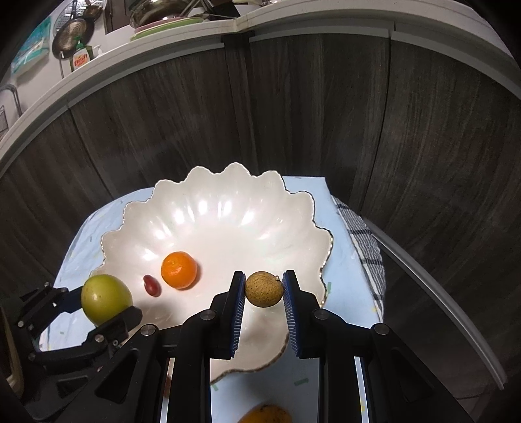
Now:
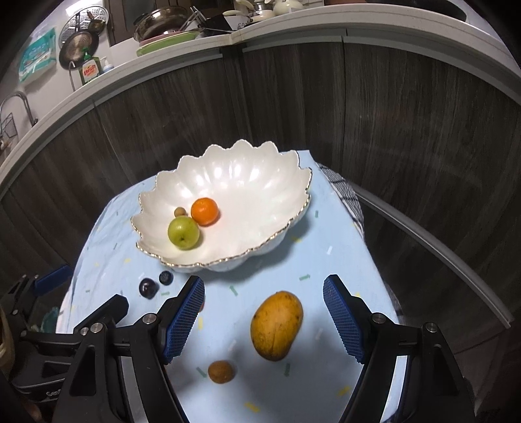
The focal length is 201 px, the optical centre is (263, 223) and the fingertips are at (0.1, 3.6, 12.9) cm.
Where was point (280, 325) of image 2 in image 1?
out of view
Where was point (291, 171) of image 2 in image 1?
[301, 222]
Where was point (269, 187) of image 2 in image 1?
[268, 236]
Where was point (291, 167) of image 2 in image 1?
[301, 215]
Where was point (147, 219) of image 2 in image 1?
[111, 271]
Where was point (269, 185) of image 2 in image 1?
[268, 234]
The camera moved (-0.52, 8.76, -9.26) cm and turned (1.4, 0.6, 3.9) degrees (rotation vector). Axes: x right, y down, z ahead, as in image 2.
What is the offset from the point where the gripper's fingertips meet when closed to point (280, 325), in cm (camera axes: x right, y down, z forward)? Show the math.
Match in image 1: out of view, so can't triangulate
Depth: about 17.4 cm
Right of the camera: about 1.7 cm
Down from the camera: about 9.7 cm
From the fingertips = (right, down, depth) - fingertips = (1.7, 9.7, 17.4) - (0.1, 3.6, 12.9) = (1.6, 6.1, 4.5) cm
Between the fingers? no
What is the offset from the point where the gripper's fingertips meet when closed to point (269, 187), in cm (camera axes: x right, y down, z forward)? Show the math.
Match in image 1: (268, 236)
Lens distortion: small
Without the rotation = (268, 236) rotated by (-1.4, -0.6, -3.9) degrees = (267, 241)
Disparity in y = 241 - 187 = 54 px
Pixels from centre = 241 - 223 = 18 px
Depth = (focal length * move down - pixels from centre * move ahead) / disparity = (201 * 8.76 - 18 * (-9.26)) / 54 = (1760.76 - (-166.68)) / 54 = 1927.44 / 54 = 35.7 cm
Right of the camera = (x - centre x) * depth / focal length = (269 - 263) * 35.7 / 201 = 1.1 cm
Down from the camera = (y - centre y) * depth / focal length = (187 - 223) * 35.7 / 201 = -6.4 cm
From the fingertips = (right, down, depth) - fingertips = (1.1, -6.4, 35.7) - (0.1, 3.6, 12.9) = (1.0, -10.0, 22.8) cm
Between the fingers? no
